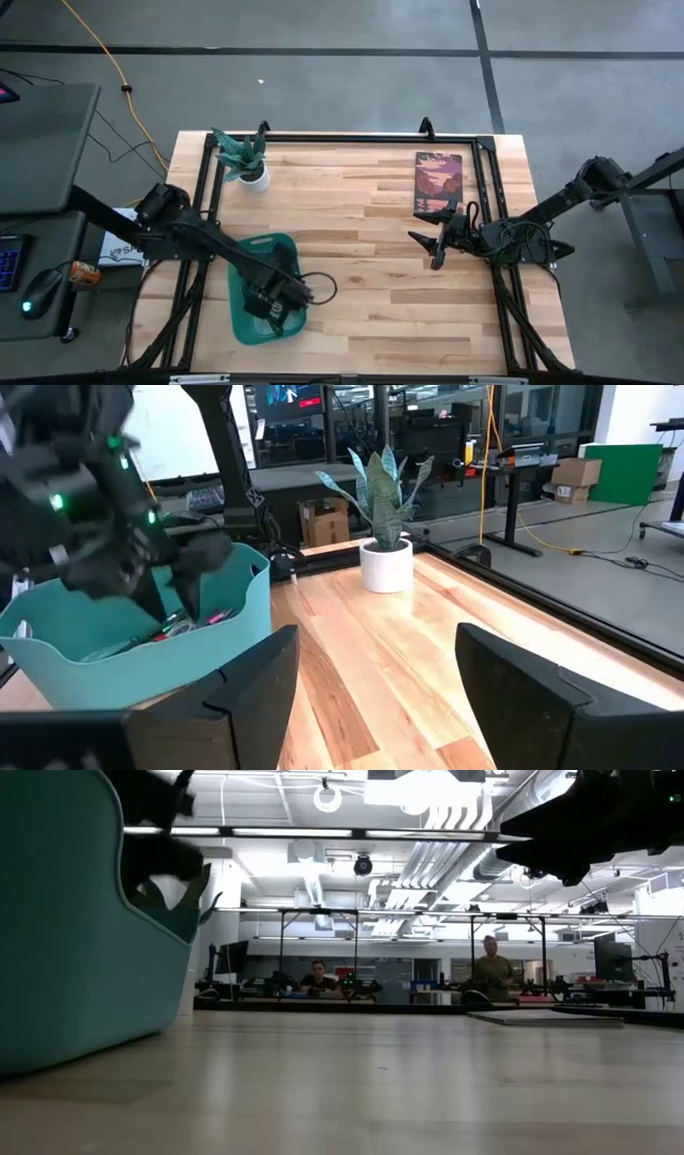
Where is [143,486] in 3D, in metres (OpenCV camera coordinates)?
(-0.194, -0.085, 0.325)

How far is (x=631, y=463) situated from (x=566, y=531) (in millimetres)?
1511

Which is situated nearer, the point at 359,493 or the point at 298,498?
the point at 359,493

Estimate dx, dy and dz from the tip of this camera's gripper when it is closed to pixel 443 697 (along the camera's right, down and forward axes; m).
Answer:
(0.089, 0.110, 0.254)

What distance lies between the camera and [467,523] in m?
3.78

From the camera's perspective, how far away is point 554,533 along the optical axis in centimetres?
345.5

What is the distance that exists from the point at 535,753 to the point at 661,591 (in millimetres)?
2938

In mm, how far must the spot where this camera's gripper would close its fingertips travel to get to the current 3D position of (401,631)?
391

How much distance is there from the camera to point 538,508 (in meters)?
4.38

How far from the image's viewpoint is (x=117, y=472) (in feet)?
0.97

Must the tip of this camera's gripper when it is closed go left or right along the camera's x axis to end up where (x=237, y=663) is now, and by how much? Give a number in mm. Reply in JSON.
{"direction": "left", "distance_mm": 35}

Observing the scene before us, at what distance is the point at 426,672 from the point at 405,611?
0.15 meters

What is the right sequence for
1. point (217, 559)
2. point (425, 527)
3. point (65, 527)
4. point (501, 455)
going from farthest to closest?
point (425, 527) > point (501, 455) > point (217, 559) > point (65, 527)

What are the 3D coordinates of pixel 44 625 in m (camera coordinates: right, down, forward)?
(-0.365, 0.060, 0.411)

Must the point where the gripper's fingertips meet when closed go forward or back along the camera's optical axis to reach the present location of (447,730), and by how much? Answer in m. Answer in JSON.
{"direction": "forward", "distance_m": 0.215}

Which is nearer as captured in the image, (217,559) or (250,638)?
(217,559)

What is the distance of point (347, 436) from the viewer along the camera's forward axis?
3.45m

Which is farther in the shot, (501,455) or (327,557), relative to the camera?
(501,455)

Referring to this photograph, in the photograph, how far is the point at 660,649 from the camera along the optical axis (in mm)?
385

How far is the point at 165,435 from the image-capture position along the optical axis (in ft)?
8.49

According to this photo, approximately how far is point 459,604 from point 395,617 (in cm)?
10.6

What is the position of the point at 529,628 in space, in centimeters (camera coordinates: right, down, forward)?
(24.7, 7.1, 46.9)

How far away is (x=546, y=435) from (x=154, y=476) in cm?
445.4

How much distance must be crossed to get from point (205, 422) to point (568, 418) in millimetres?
5171

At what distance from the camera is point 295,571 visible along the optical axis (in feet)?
2.28

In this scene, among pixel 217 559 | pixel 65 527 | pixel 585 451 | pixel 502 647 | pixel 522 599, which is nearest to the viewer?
pixel 502 647

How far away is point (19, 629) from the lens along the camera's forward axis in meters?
0.37
